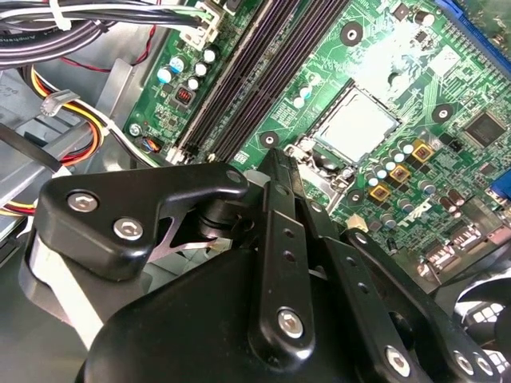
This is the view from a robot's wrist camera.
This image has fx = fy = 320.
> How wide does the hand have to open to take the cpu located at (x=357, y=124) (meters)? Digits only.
0.037
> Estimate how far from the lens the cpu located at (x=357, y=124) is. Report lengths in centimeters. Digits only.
19.0
